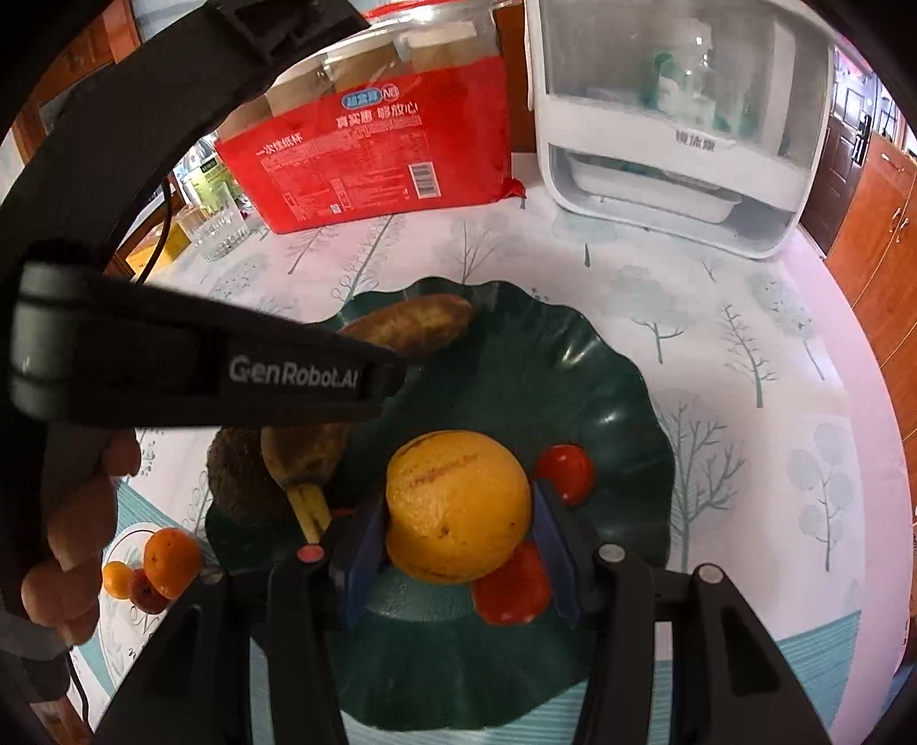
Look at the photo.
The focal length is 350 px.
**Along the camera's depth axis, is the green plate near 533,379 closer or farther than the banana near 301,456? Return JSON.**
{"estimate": "farther"}

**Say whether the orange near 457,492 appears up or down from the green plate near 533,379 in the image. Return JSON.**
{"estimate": "down"}

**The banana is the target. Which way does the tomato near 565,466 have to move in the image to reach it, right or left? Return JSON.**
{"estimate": "left"}

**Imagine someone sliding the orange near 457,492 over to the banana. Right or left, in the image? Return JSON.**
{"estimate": "left"}

